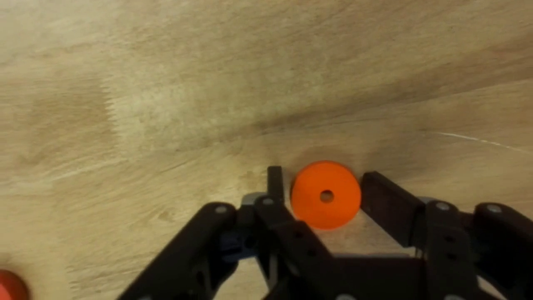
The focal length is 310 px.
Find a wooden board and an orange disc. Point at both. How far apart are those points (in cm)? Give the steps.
Wooden board: pixel (167, 94), depth ≈ 17.3 cm
Orange disc: pixel (326, 190), depth ≈ 15.6 cm
Gap across the image ≈ 10.1 cm
Depth gap = 17.3 − 15.6 = 1.7 cm
Total distance = √(gap across the image² + depth gap²) = √(10.1² + 1.7²) = 10.2 cm
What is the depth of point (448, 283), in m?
0.073
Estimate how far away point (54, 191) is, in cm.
18.4
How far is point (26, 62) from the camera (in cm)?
17.9
